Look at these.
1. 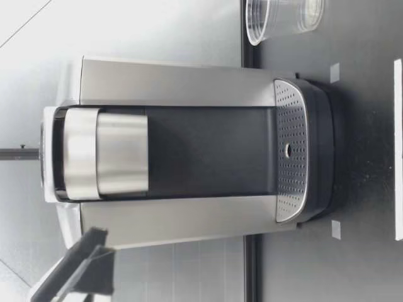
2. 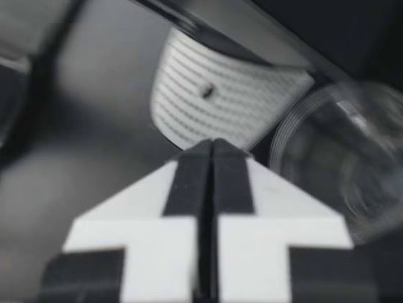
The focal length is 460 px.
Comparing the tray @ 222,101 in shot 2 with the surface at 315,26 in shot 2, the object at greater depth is the tray @ 222,101 in shot 2.
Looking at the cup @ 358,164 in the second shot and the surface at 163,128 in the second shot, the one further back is the surface at 163,128 in the second shot.
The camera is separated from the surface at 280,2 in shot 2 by 255 mm.
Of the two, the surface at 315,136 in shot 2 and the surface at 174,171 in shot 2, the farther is the surface at 315,136 in shot 2.
